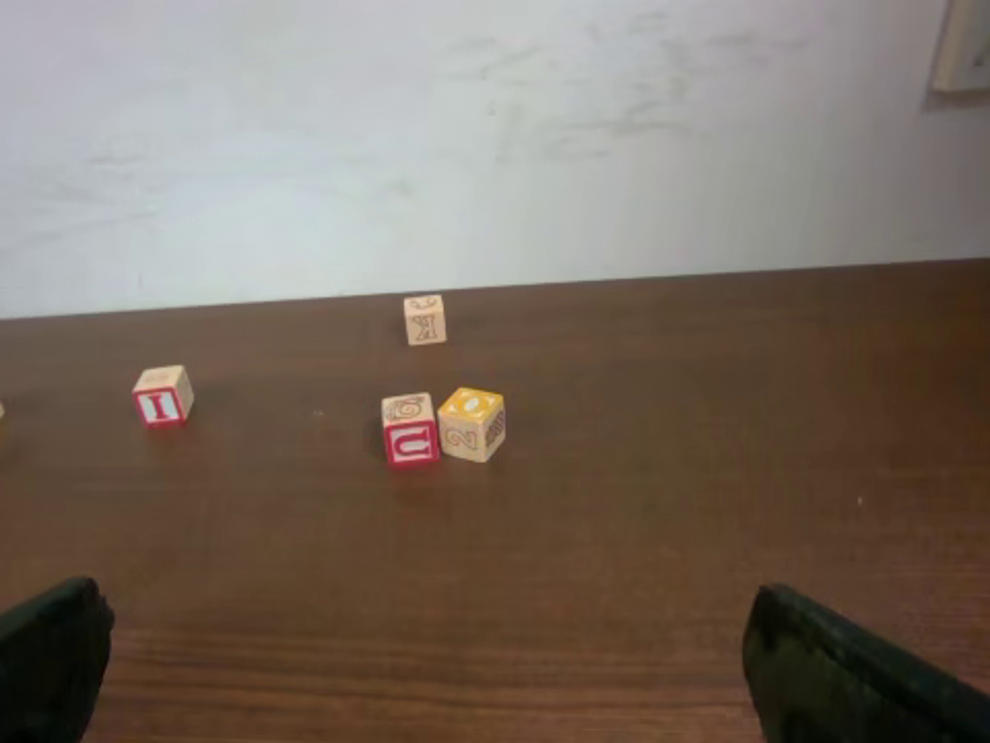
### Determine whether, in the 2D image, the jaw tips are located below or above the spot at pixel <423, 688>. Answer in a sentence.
The jaw tips appear above the spot at pixel <423, 688> in the 2D image.

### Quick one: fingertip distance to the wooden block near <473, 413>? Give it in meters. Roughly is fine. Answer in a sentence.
The gap from the gripper tips to the wooden block near <473, 413> is around 0.30 meters.

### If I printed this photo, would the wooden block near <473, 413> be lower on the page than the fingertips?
No.

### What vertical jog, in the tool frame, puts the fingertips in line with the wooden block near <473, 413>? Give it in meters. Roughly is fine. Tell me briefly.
You'd move 0.11 meters down.

